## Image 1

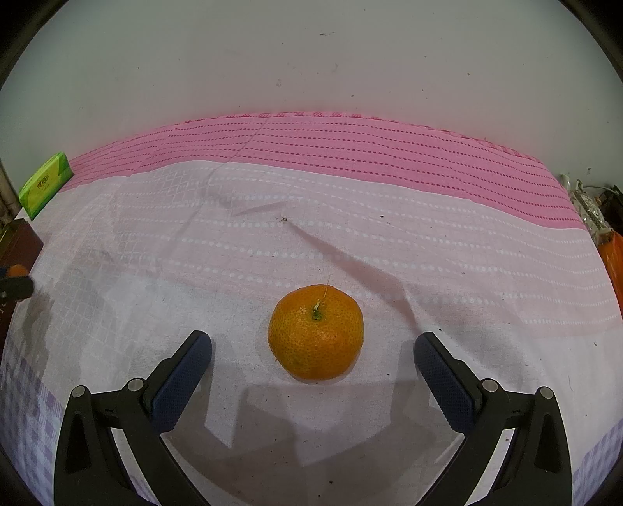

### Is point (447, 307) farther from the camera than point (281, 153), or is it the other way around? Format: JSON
{"answer": "point (281, 153)"}

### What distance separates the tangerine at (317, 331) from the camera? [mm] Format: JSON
{"answer_mm": 90}

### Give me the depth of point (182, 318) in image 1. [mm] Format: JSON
{"answer_mm": 116}

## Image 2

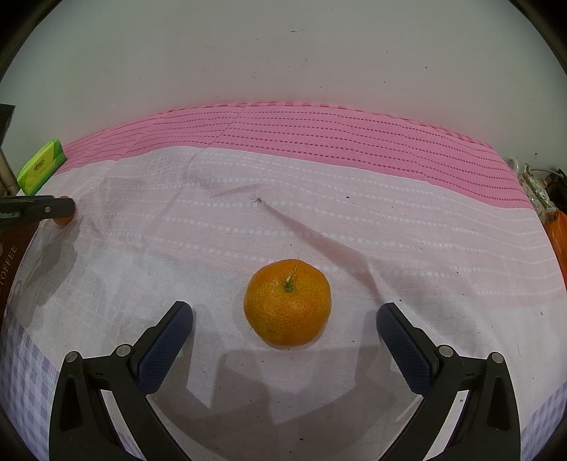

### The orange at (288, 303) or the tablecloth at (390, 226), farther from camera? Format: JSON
{"answer": "tablecloth"}

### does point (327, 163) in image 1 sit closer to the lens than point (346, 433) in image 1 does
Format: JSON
{"answer": false}

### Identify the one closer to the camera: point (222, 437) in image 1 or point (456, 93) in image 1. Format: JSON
{"answer": "point (222, 437) in image 1"}

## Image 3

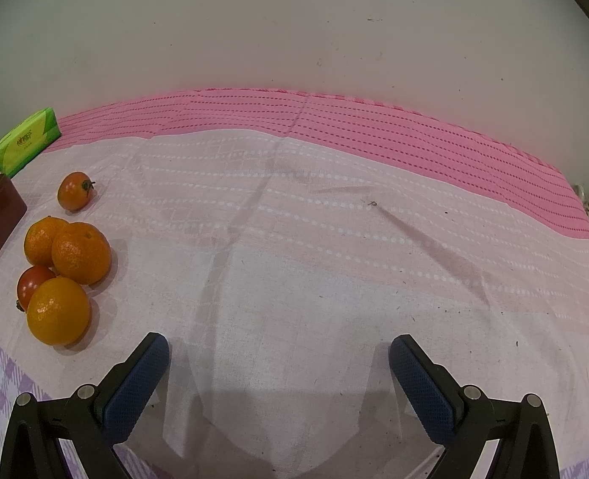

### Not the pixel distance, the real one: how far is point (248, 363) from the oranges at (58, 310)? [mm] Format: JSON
{"answer_mm": 95}

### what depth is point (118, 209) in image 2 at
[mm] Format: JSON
{"answer_mm": 160}

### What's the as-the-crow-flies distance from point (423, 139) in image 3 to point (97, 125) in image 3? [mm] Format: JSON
{"answer_mm": 442}

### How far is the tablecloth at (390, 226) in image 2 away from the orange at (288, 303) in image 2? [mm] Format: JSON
{"answer_mm": 101}

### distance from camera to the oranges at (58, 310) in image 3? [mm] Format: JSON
{"answer_mm": 82}

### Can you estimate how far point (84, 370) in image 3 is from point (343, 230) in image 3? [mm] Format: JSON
{"answer_mm": 164}

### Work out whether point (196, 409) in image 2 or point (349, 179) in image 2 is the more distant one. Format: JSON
{"answer": "point (349, 179) in image 2"}

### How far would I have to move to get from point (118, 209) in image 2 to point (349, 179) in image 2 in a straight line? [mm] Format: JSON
{"answer_mm": 212}

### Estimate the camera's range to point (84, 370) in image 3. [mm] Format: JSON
{"answer_mm": 88}

